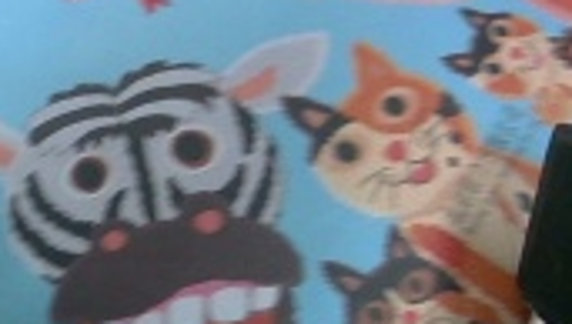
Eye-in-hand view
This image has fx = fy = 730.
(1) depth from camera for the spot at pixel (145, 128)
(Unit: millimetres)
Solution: 113
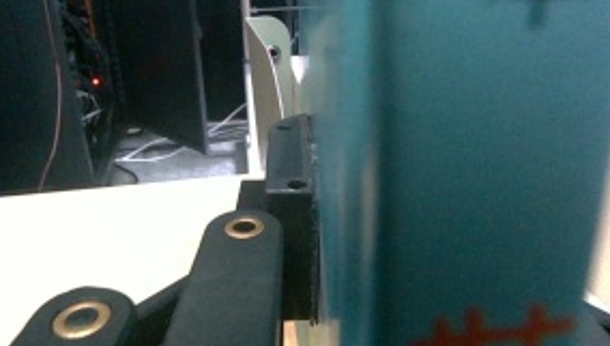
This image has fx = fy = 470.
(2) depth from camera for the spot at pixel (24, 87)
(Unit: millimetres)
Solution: 1251
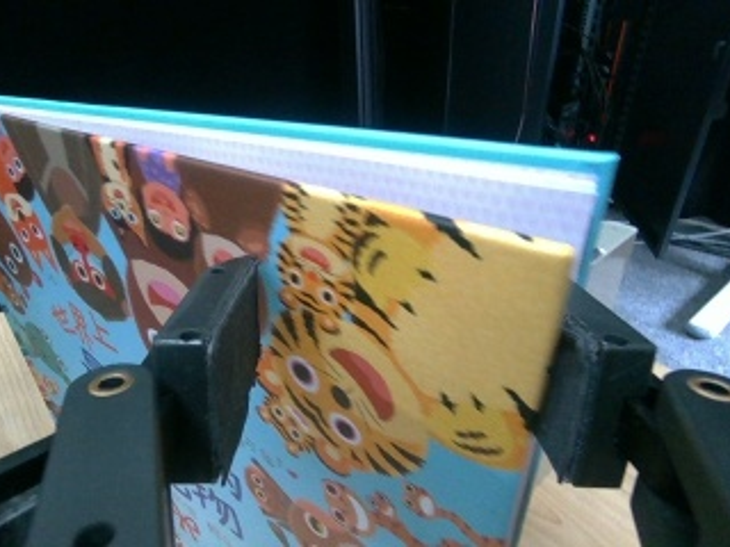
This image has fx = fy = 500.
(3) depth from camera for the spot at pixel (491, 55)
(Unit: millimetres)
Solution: 1412
